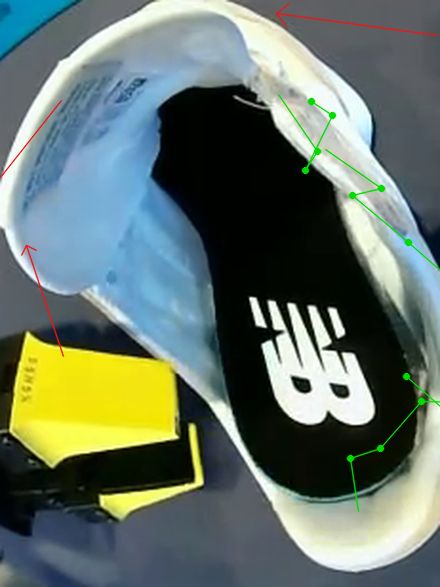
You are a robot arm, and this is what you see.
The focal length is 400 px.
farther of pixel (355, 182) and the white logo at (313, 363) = The white logo at (313, 363)
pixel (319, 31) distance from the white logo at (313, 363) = 7.7 inches
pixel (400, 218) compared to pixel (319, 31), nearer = Pixel (400, 218)
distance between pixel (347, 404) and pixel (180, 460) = 2.1 inches
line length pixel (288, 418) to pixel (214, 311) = 2.0 inches
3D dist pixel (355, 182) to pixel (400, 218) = 0.7 inches
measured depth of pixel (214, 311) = 5.9 inches
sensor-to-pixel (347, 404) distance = 4.4 inches
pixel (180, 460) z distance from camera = 4.5 inches
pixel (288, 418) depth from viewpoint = 4.6 inches
